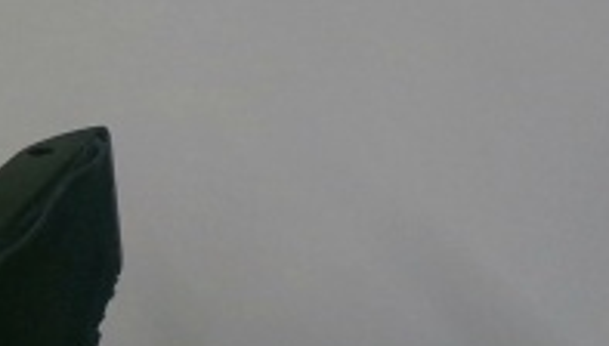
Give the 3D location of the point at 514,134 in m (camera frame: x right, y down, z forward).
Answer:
(0.071, -0.013, 0.224)

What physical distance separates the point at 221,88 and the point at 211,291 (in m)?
0.072

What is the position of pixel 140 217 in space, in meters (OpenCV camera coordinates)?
(-0.042, 0.011, 0.176)

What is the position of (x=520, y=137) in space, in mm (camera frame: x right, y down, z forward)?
(73, -12, 224)

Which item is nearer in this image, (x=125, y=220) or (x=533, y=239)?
(x=125, y=220)

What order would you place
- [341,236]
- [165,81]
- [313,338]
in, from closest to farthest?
[313,338], [341,236], [165,81]

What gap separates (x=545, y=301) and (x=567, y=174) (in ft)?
0.171

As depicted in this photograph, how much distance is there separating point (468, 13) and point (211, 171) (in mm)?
136

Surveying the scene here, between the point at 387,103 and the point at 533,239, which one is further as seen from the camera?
the point at 387,103

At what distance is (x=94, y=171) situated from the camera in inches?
3.44

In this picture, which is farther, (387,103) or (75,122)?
(387,103)

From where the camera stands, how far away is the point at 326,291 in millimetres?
172

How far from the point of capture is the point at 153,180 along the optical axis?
0.604ft

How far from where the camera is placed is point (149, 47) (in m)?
0.217

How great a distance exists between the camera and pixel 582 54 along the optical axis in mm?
263

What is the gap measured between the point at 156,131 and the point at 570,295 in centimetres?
12.6

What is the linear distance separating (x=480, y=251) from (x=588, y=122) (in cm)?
8.1

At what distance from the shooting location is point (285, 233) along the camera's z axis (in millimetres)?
181

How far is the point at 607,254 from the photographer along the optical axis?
19.8cm

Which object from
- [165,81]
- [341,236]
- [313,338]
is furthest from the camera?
[165,81]

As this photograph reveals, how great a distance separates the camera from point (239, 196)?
18.6 centimetres

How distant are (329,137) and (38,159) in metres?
0.127

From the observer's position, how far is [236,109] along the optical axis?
20.7 centimetres
